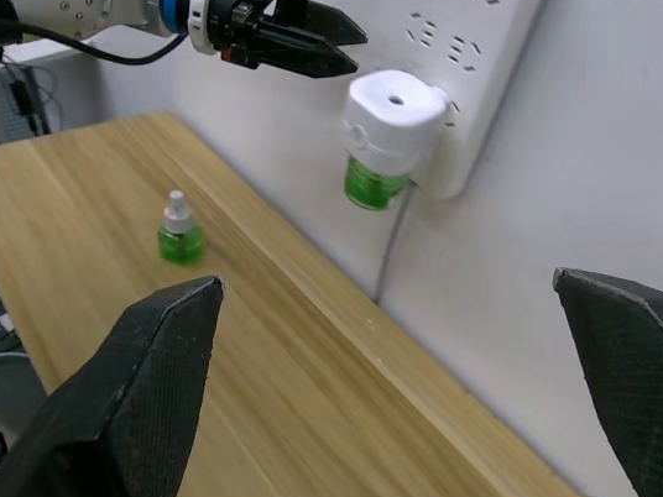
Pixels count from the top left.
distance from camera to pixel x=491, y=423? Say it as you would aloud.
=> four hundred twenty-eight millimetres
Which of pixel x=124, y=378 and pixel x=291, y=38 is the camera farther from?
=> pixel x=291, y=38
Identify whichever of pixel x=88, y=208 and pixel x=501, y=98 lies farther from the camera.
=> pixel x=88, y=208
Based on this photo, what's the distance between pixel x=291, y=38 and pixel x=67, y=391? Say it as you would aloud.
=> three hundred twenty millimetres
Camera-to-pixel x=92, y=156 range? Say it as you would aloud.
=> six hundred thirty-two millimetres
